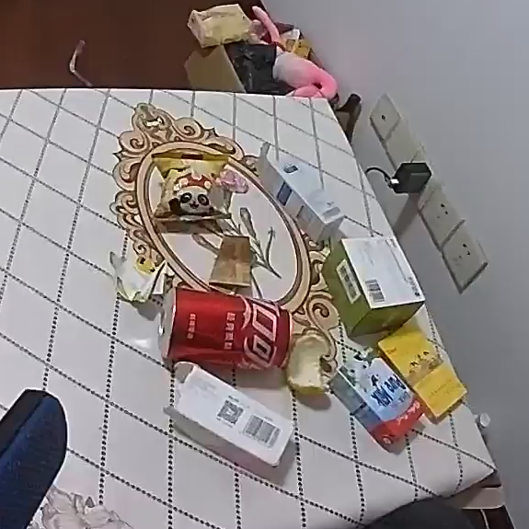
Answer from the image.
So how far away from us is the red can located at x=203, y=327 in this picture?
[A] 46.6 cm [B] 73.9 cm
A

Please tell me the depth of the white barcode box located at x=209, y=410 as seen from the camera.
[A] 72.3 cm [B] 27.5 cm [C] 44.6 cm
C

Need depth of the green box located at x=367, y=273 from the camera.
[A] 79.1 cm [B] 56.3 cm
B

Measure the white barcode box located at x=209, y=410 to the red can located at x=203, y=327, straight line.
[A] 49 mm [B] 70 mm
B

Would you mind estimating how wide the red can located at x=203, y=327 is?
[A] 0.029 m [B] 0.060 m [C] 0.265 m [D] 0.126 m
B

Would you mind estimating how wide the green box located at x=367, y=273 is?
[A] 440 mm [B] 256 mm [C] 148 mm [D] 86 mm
D

